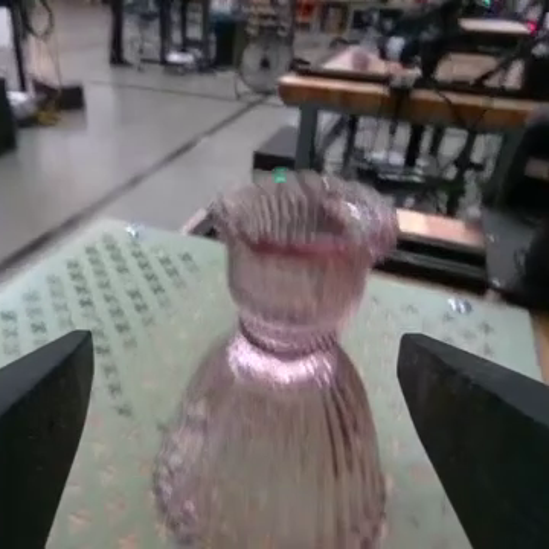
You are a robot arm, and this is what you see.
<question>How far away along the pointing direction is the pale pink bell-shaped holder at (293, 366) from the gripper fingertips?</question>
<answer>0.7 cm</answer>
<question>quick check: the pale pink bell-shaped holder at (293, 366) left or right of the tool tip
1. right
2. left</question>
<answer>1</answer>
